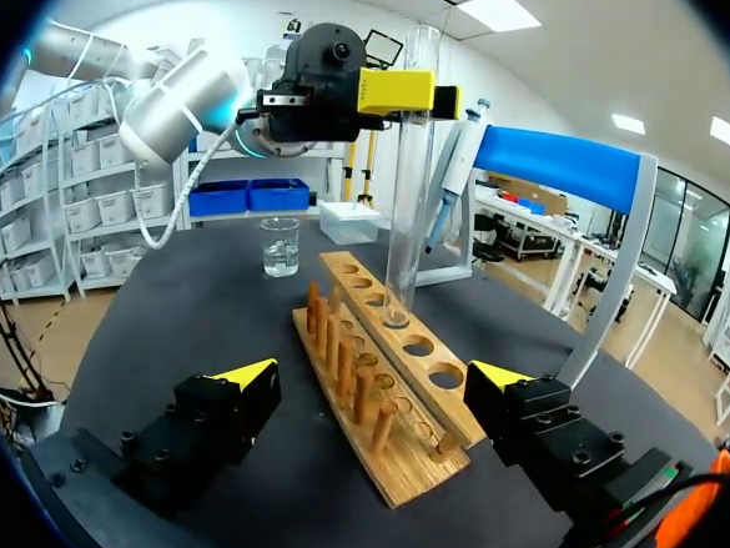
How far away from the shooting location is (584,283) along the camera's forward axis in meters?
2.239

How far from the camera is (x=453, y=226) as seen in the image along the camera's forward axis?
299.0 centimetres

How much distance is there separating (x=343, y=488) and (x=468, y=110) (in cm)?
41.6

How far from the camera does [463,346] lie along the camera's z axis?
11.62 inches

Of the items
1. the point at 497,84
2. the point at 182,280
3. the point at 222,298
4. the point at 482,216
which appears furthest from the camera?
the point at 497,84

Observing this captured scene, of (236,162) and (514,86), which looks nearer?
(236,162)

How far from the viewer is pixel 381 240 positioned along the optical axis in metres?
0.614

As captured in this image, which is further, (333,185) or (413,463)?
(333,185)

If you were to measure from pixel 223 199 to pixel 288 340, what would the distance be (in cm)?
155.7

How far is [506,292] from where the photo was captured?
0.431 m

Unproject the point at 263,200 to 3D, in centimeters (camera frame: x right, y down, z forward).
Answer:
(-66.6, -48.0, 159.5)

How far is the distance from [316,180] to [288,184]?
0.308 m

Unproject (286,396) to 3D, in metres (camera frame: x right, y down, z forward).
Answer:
(-0.072, 0.110, 0.212)

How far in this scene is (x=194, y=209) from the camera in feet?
4.714

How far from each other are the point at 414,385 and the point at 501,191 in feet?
7.784

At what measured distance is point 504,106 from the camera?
8.860ft

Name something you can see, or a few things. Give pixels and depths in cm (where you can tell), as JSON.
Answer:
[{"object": "white box", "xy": [345, 217], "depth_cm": 53.9}, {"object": "rack", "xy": [388, 378], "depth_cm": 22.8}, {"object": "pipette", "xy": [452, 187], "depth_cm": 31.0}, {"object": "beaker", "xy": [281, 246]}, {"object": "tube", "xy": [408, 167], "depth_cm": 14.2}]

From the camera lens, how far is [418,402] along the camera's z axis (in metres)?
0.204
